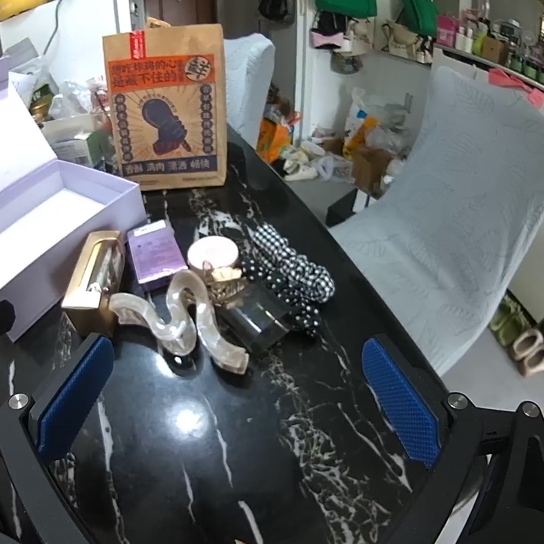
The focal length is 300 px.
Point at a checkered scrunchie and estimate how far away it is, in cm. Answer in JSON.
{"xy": [306, 275], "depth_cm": 25.8}
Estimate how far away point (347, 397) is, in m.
0.204
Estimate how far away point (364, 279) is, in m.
0.298
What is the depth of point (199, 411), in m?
0.201
